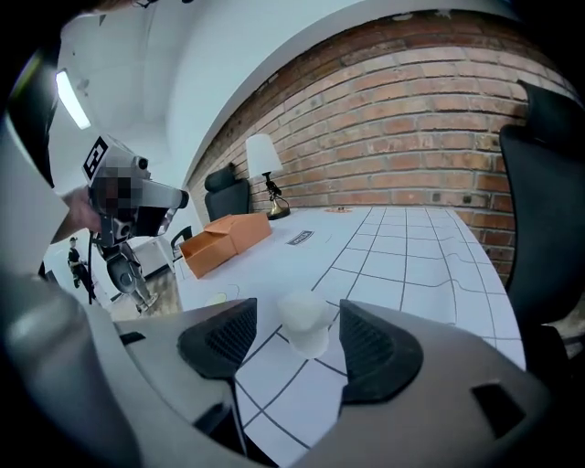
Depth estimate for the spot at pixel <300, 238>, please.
381 mm, roughly.
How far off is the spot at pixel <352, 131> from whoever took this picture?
Depth: 406 mm.
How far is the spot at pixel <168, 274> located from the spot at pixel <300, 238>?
Roughly 3069 mm in a straight line.
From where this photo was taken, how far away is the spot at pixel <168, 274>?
About 2071 mm from the camera.
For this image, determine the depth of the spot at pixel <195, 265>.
I'd estimate 288 mm.
